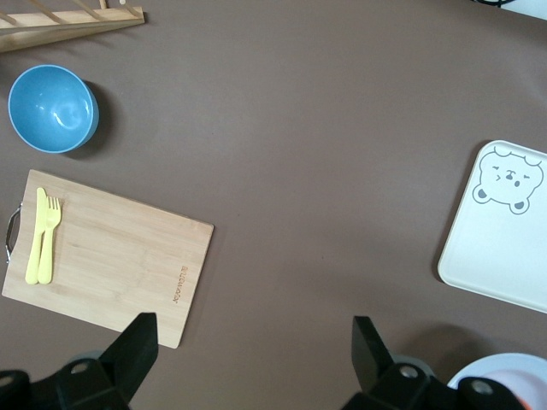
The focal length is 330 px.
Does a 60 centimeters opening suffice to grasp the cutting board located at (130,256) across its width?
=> Yep
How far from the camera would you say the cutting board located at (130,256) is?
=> About 57.9 centimeters
